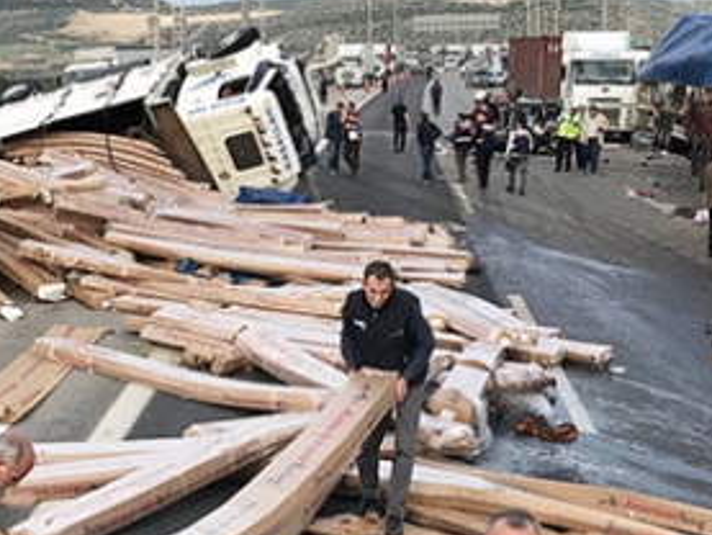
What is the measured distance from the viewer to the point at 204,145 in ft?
71.0

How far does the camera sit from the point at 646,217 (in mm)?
26502

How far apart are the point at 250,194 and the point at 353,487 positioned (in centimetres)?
1292

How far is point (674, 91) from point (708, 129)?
800cm

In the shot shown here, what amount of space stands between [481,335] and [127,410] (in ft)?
12.9

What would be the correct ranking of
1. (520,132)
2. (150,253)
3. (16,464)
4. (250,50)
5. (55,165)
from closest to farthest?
(16,464) < (150,253) < (55,165) < (250,50) < (520,132)

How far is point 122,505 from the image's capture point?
7212 millimetres

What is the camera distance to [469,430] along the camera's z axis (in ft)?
30.7

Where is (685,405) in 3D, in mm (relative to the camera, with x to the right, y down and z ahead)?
(3021, 1280, 11967)

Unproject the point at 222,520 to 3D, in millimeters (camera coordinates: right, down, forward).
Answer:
(-738, 1403, 6845)

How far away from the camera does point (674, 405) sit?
469 inches

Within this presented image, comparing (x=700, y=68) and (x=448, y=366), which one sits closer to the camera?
(x=448, y=366)

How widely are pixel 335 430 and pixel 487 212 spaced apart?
60.3 ft

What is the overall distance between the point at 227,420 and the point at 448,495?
99.2 inches

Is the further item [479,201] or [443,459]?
[479,201]

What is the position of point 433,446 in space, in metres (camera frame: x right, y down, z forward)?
(0.55, 1.30, 9.18)

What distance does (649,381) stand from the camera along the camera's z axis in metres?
12.7

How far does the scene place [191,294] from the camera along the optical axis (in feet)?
45.8

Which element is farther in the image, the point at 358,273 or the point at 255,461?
the point at 358,273

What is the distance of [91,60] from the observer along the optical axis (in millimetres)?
67363

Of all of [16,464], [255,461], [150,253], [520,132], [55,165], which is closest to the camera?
[16,464]

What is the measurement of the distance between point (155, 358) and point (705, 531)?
5.74 meters

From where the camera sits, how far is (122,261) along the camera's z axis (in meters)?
15.0
